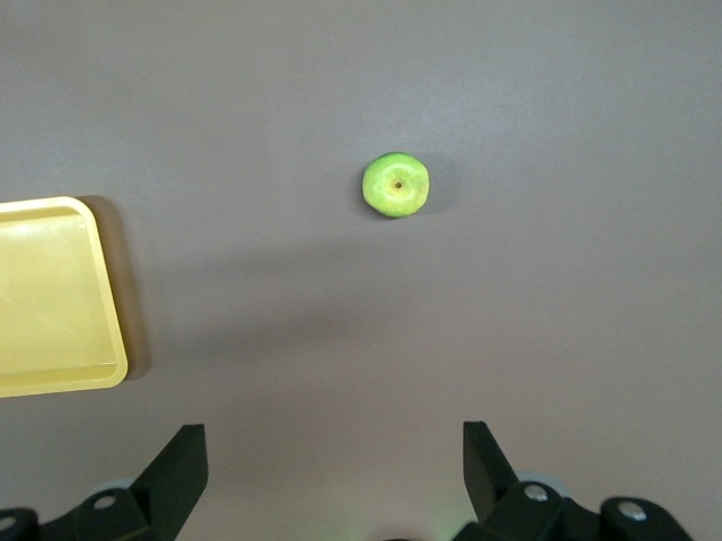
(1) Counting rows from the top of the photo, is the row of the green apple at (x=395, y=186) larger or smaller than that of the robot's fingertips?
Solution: smaller
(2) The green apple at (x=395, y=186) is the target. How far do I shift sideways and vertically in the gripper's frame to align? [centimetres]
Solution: right 5.1 / up 11.8
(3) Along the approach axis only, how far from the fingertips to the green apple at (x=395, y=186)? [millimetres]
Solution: 357
